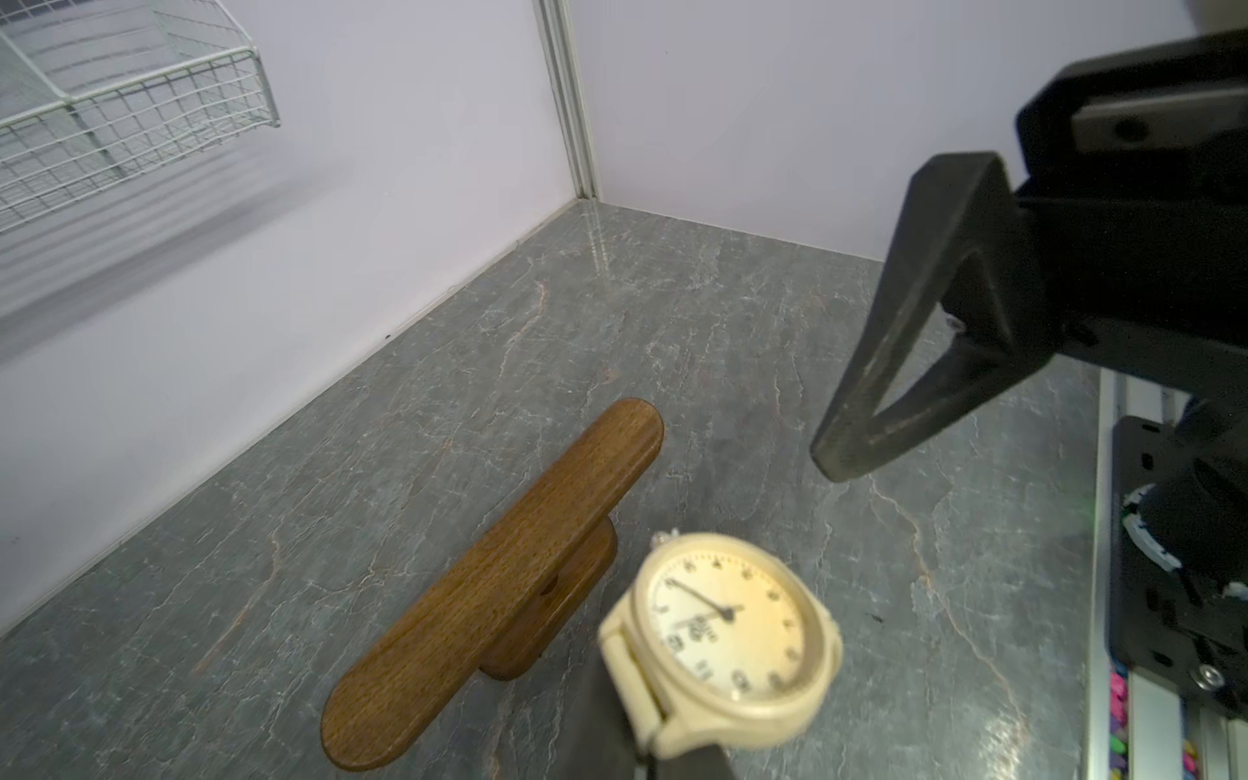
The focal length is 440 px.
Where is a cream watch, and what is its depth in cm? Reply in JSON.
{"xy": [717, 637], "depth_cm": 7.0}
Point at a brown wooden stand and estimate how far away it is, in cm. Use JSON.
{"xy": [491, 613], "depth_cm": 25.1}
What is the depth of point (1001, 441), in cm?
36.2
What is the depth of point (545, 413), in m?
0.455
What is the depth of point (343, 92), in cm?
49.5
